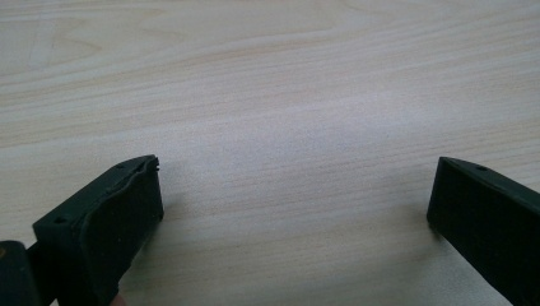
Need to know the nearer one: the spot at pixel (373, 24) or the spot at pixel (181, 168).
The spot at pixel (181, 168).
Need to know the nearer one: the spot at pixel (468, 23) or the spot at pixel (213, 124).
The spot at pixel (213, 124).
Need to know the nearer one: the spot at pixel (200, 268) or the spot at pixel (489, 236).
The spot at pixel (489, 236).
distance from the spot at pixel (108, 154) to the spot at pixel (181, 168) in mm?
31 mm.
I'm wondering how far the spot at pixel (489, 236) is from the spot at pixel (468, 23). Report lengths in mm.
124 mm.
